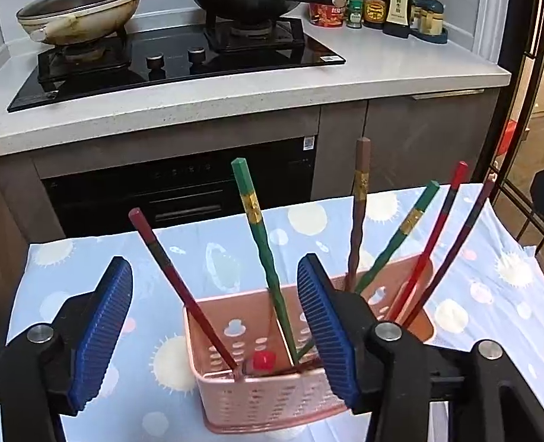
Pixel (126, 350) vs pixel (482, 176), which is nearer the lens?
It's pixel (126, 350).
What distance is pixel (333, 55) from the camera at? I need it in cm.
78.5 centimeters from the camera.
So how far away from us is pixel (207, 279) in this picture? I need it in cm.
Its depth is about 41.1 centimeters.
